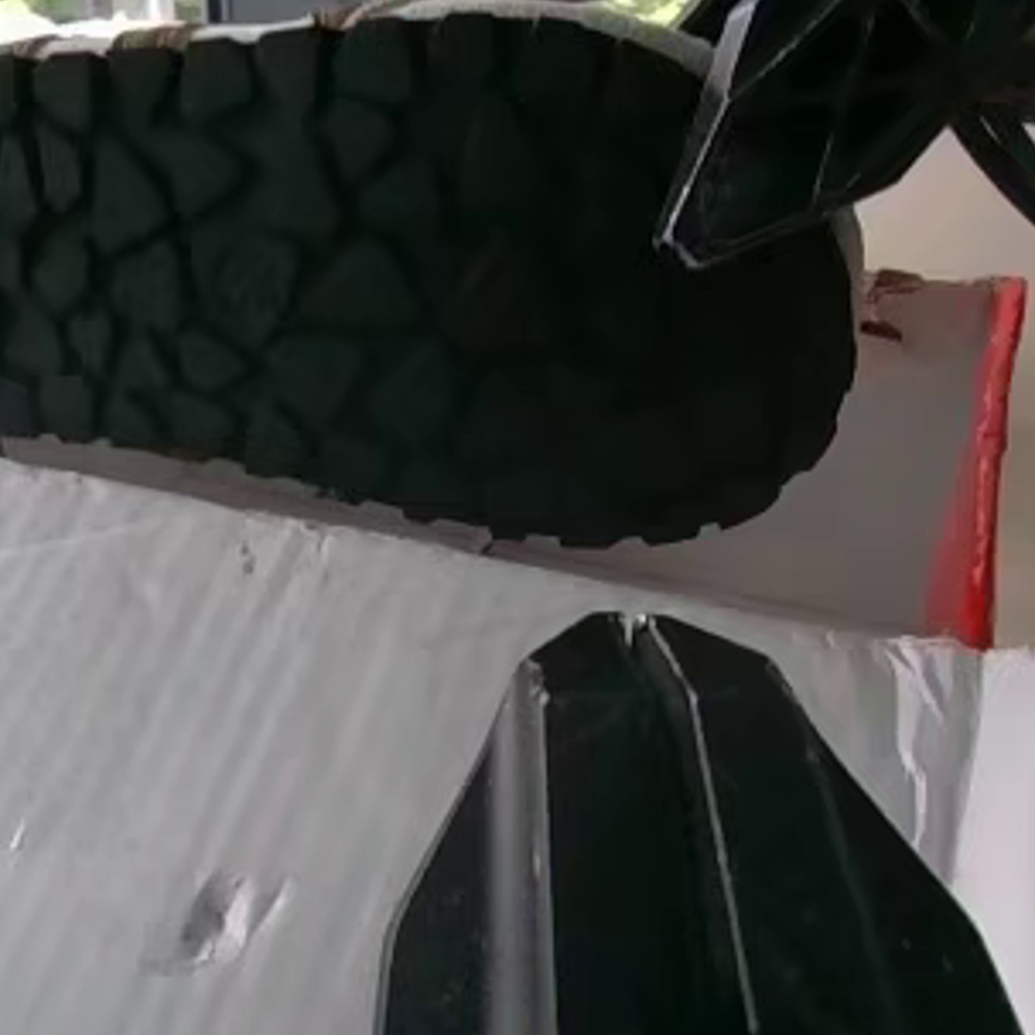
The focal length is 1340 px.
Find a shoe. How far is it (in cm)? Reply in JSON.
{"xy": [339, 254], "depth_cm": 17.7}
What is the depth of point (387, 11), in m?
0.167
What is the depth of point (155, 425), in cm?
19.6
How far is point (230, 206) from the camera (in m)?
0.179
